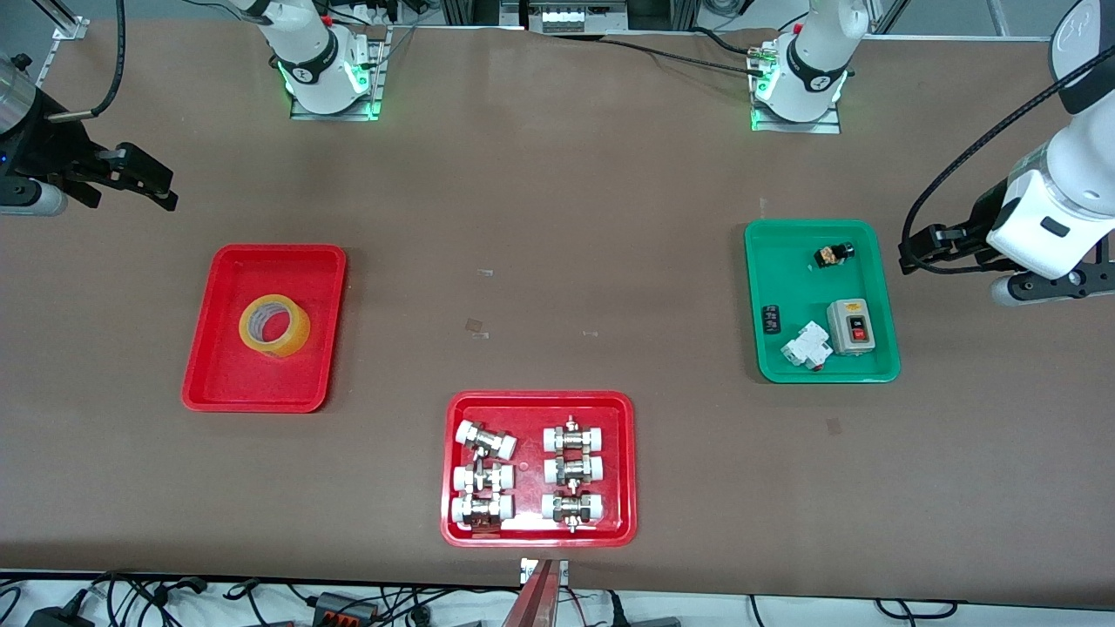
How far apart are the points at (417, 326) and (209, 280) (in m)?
0.42
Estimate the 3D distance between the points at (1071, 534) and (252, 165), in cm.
173.0
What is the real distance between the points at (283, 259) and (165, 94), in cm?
53.0
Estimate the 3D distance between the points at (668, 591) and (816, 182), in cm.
87.1
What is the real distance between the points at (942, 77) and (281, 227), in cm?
150.6
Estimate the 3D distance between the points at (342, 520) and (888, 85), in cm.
146.1
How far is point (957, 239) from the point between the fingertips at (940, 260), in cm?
10.0
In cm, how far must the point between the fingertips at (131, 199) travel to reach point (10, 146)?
16.3
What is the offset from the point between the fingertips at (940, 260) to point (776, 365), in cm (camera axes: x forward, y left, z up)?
39.1, 4.8, -16.2
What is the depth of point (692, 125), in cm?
126.0
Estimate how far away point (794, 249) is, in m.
1.16
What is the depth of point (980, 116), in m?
1.26
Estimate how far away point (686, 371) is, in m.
1.08
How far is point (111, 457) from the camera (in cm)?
103.3
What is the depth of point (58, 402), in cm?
106.1
